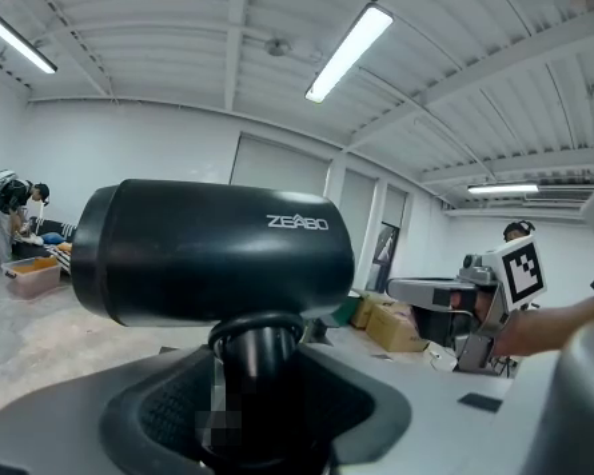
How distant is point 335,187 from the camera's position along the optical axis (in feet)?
10.79

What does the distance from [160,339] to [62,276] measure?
178.6 cm

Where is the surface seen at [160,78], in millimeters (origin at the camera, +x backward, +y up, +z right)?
(-1829, 2132, -1609)

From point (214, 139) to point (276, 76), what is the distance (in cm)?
121.4

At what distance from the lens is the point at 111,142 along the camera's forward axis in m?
1.96

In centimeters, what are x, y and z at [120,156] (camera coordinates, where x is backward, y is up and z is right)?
(-204.0, 121.0, -238.9)

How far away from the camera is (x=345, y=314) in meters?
2.82

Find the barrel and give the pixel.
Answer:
(208, 251)

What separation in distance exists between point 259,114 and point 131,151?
1.90 meters

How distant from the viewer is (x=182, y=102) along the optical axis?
215.8 cm

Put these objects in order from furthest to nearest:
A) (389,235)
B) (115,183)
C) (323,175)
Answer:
(389,235) → (323,175) → (115,183)

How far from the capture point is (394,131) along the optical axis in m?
2.62

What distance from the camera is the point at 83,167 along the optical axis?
5.925 feet

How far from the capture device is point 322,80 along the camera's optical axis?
1.59 m

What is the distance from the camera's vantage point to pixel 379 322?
264.2cm

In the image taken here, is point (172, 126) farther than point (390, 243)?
No

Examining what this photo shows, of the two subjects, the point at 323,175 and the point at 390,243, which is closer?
the point at 323,175

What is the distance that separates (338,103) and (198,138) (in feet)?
6.31
